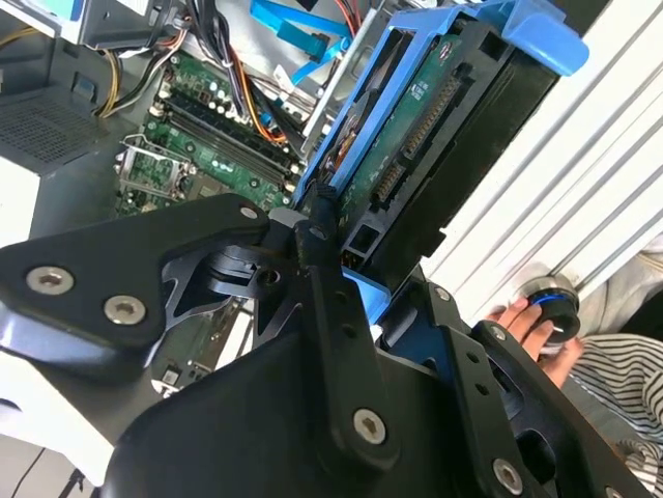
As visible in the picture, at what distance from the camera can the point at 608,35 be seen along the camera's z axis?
36.0cm

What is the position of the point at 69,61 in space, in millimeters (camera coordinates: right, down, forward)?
(-260, -184, 405)

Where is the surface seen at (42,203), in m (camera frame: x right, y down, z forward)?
(-0.228, -0.033, 0.323)

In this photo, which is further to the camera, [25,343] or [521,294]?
[521,294]

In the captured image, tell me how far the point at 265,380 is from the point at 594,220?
0.477m

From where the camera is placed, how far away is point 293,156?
414 mm

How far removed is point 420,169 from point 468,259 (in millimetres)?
393

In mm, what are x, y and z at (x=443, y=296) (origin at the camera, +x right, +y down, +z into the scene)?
(36, 16, 129)

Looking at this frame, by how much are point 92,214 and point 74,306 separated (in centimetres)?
42.8

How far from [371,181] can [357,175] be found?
0.015 metres

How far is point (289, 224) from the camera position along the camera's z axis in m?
0.125

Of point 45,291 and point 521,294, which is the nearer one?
point 45,291

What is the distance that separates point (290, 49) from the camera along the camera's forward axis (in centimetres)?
38.9

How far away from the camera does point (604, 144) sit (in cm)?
40.3

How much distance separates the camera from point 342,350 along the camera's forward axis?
0.078 m

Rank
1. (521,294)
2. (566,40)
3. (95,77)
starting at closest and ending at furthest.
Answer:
1. (566,40)
2. (95,77)
3. (521,294)

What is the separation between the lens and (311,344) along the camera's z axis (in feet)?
0.264

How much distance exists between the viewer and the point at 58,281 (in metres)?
0.068

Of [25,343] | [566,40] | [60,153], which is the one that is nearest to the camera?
[25,343]

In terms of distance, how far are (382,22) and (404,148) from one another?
0.542 feet

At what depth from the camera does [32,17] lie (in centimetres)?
23.9

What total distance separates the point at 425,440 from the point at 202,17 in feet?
1.036

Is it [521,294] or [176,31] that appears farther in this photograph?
[521,294]
